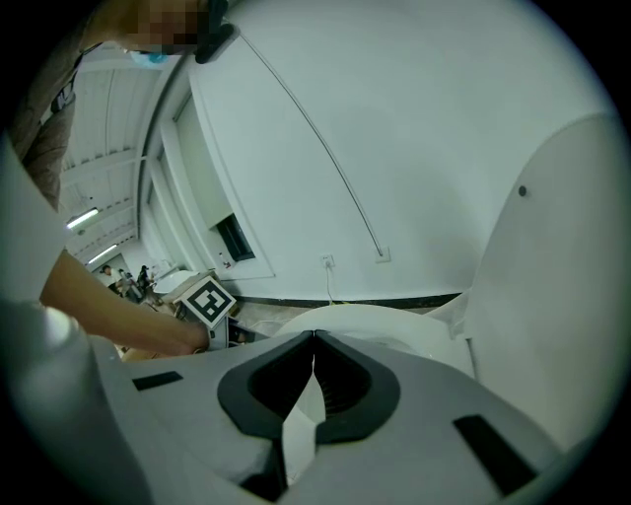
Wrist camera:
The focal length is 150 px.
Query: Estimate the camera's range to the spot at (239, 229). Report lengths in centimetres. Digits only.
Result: 153.4
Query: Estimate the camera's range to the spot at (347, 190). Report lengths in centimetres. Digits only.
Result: 70.9
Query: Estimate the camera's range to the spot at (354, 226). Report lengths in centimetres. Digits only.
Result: 77.9
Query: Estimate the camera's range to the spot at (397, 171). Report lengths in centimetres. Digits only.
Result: 57.7
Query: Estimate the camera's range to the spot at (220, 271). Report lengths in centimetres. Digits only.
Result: 162.3
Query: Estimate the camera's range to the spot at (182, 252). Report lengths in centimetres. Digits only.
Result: 192.2
